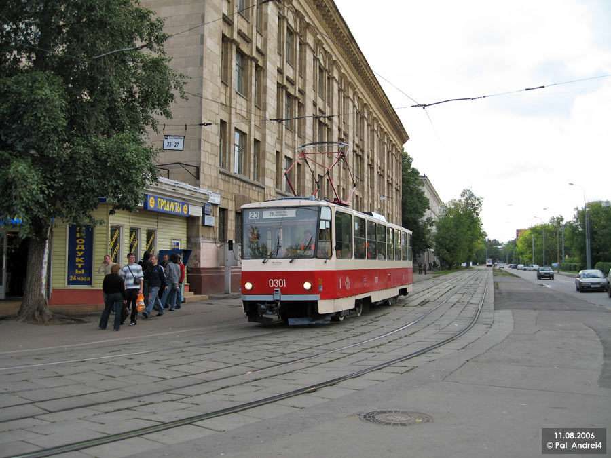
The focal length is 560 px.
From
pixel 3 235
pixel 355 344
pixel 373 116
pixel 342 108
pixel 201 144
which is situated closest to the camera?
pixel 355 344

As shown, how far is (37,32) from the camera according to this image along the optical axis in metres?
13.7

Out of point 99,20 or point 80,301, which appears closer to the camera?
point 99,20

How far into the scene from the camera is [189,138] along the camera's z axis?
22938 millimetres

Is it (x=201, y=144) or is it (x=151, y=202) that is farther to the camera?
(x=201, y=144)

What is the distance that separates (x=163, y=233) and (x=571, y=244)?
195ft

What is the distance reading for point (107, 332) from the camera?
1305 cm

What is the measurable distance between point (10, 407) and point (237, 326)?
8518 millimetres

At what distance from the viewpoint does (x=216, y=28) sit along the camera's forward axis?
2419 centimetres

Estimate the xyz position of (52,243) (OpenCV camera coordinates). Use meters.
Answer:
(-7.82, 0.44, 17.20)

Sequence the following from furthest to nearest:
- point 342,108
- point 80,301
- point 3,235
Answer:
point 342,108 → point 80,301 → point 3,235

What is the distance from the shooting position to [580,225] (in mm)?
61562

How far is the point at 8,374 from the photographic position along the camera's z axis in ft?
26.0

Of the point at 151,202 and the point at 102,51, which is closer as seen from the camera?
the point at 102,51

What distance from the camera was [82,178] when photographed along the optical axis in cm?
1247

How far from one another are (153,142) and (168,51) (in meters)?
3.84

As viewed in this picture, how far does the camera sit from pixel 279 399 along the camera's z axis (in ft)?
21.2

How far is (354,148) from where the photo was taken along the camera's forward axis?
48656 mm

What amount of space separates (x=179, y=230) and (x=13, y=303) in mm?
7549

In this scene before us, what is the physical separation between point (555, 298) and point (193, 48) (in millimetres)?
19190

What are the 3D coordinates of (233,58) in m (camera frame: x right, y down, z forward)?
(-3.32, -7.86, 25.58)

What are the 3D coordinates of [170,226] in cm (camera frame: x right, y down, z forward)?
(-526, -8, 2170)

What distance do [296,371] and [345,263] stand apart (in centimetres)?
677
